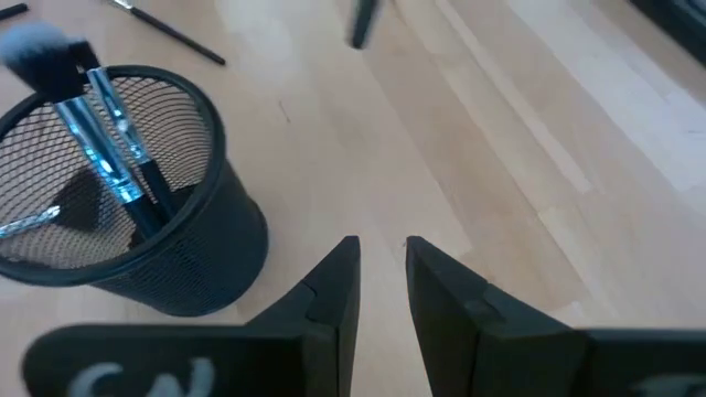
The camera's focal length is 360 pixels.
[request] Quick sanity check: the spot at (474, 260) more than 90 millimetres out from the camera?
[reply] yes
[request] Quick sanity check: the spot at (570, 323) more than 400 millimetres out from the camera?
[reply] no
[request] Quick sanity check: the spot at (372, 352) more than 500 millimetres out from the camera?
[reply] no
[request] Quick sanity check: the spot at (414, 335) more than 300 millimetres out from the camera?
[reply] no
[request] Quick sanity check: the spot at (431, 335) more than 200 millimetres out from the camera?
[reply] no
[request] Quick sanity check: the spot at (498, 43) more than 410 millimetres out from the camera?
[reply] no
